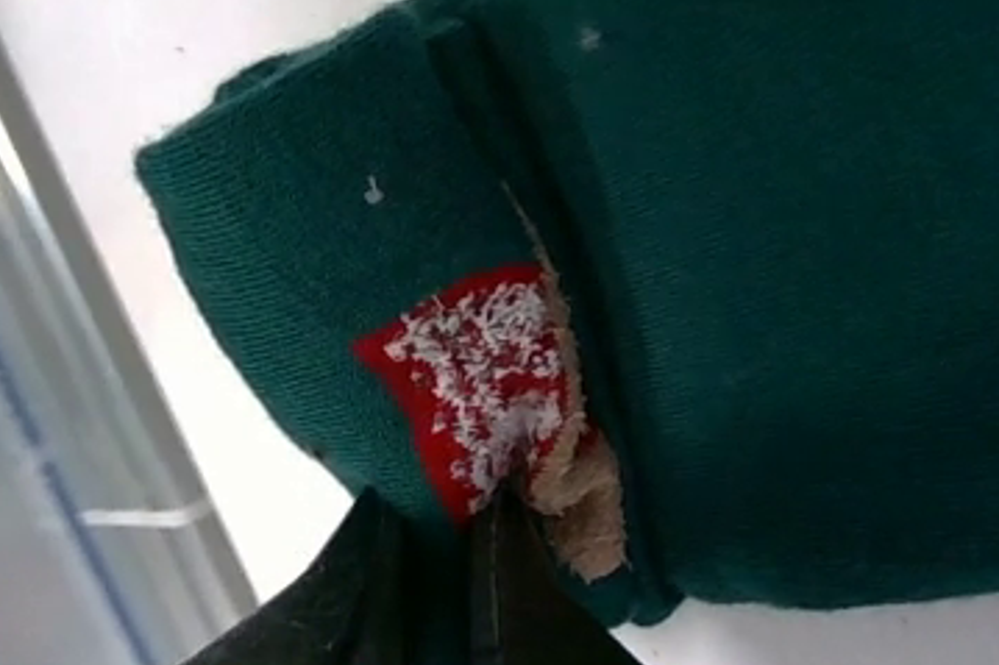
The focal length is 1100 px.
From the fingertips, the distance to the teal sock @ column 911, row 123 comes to 7.7 centimeters.
